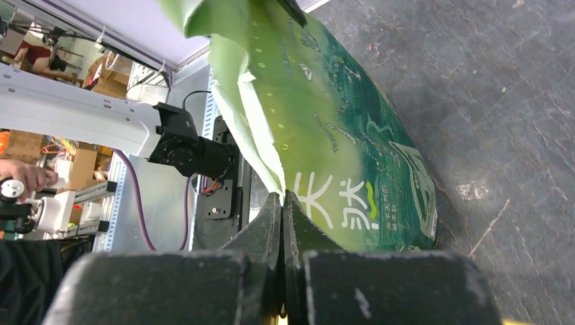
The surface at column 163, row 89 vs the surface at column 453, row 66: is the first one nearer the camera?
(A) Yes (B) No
(B) No
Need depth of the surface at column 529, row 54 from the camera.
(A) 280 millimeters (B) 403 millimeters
(A) 280 millimeters
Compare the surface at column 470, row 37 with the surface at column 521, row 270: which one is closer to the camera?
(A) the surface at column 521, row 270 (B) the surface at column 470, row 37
(A) the surface at column 521, row 270
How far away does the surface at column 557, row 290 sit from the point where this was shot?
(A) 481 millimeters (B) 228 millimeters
(B) 228 millimeters
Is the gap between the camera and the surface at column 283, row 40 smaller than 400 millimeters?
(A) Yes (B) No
(A) Yes
